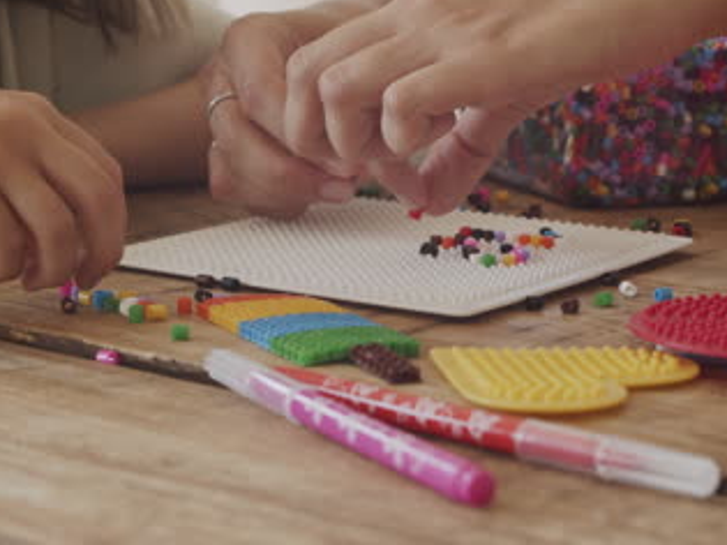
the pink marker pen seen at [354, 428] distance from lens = 600mm
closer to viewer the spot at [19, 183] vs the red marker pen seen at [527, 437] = The red marker pen seen at [527, 437]
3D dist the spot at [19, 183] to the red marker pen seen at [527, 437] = 261mm
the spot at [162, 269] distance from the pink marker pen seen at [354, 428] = 249mm
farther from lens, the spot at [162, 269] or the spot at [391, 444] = The spot at [162, 269]
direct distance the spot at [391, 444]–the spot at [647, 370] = 110mm
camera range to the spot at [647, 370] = 655mm
